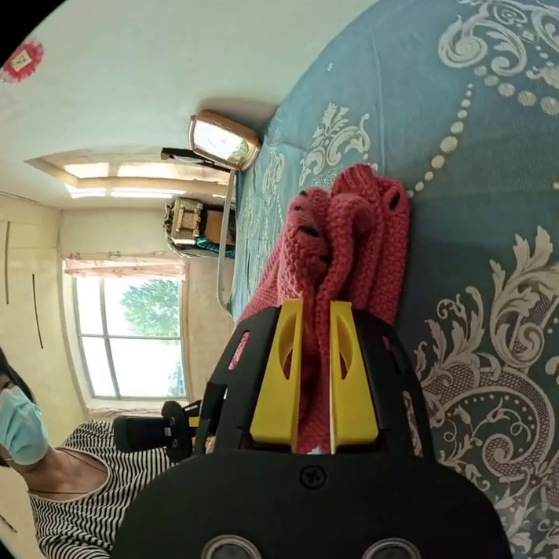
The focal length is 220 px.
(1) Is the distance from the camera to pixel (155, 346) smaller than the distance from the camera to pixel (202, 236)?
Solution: No.
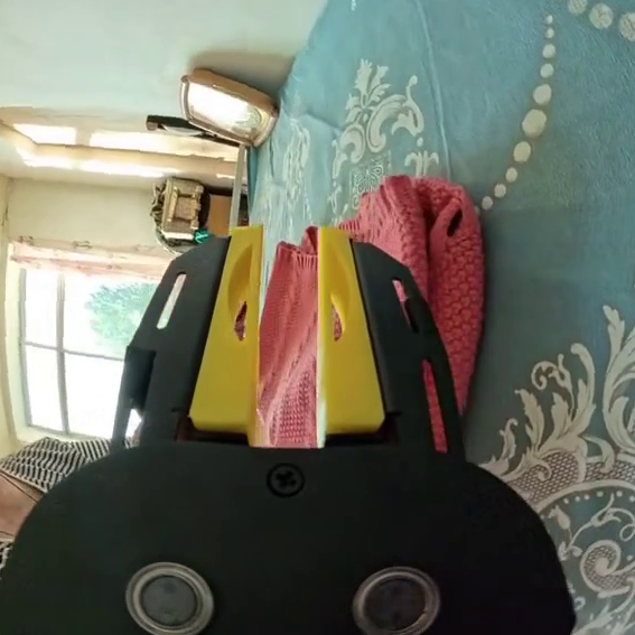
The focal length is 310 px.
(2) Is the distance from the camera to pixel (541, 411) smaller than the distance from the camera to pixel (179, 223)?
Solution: Yes.
